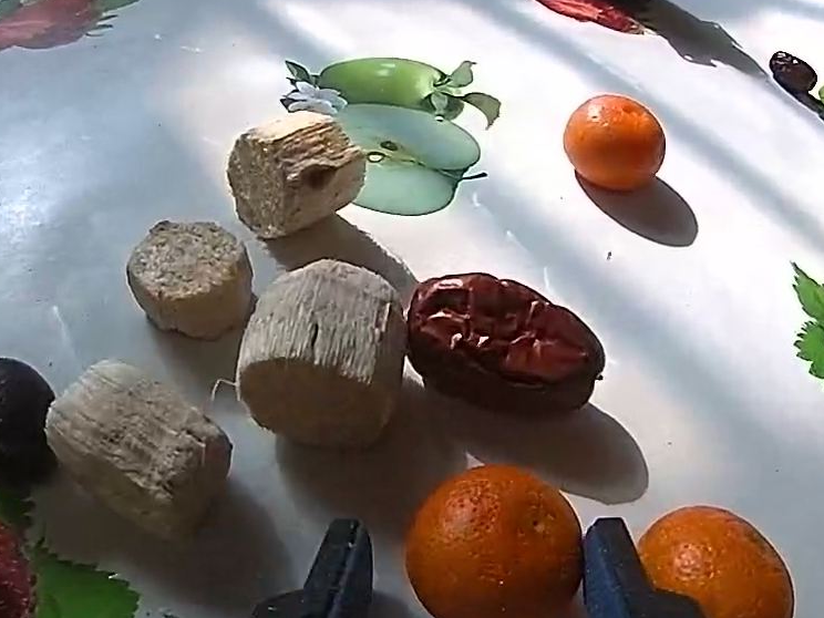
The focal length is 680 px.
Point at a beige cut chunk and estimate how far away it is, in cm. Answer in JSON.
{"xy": [323, 344], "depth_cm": 12.2}
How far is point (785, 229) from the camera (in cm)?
23.2
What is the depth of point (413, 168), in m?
0.20
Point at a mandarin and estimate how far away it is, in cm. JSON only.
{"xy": [495, 564], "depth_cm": 11.1}
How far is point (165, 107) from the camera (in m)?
0.20
